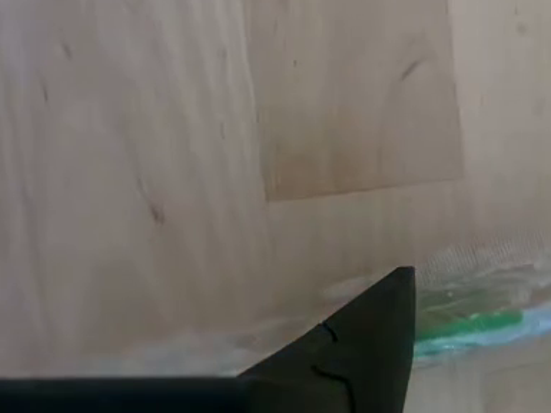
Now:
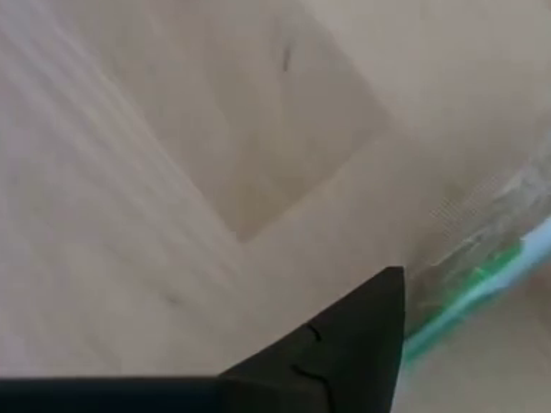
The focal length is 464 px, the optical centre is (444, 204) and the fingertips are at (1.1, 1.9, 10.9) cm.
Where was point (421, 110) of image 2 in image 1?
[494, 167]
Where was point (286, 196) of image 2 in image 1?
[334, 180]
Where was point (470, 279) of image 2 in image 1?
[468, 323]
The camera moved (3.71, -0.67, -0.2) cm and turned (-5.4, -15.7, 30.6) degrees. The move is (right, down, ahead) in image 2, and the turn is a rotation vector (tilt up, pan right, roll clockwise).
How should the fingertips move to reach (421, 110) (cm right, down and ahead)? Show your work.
Same point in image 1: (494, 167)
Lens distortion: small
With the camera's turn undone = (494, 167) rotated by (5.4, 15.7, -30.6) degrees = (585, 64)
Parallax in x = 585 - 421 = 164 px
Pixels from centre = 585 - 444 = 141 px
Depth = (focal length * move right - pixels from centre * move ahead) / parallax = (464 * 3.71 - 141 * (-0.2)) / 164 = (1721.44 - (-28.2)) / 164 = 1749.64 / 164 = 10.7 cm
Right of the camera = (x - centre x) * depth / focal length = (421 - 444) * 10.7 / 464 = -0.5 cm
Down from the camera = (y - centre y) * depth / focal length = (110 - 204) * 10.7 / 464 = -2.2 cm
From the fingertips = (right, down, depth) - fingertips = (-0.5, -2.2, 10.7) - (1.1, 1.9, 10.9) = (-1.6, -4.1, -0.2) cm
Would the fingertips close on that exact spot? no
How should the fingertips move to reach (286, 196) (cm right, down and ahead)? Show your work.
Same point in image 1: (334, 180)
Lens distortion: small
With the camera's turn undone = (334, 180) rotated by (5.4, 15.7, -30.6) degrees = (449, 164)
Parallax in x = 449 - 286 = 163 px
Pixels from centre = 449 - 444 = 5 px
Depth = (focal length * move right - pixels from centre * move ahead) / parallax = (464 * 3.71 - 5 * (-0.2)) / 163 = (1721.44 - (-1)) / 163 = 1722.44 / 163 = 10.6 cm
Right of the camera = (x - centre x) * depth / focal length = (286 - 444) * 10.6 / 464 = -3.6 cm
Down from the camera = (y - centre y) * depth / focal length = (196 - 204) * 10.6 / 464 = -0.2 cm
From the fingertips = (right, down, depth) - fingertips = (-3.6, -0.2, 10.6) - (1.1, 1.9, 10.9) = (-4.7, -2.1, -0.3) cm
Would the fingertips close on that exact spot? no
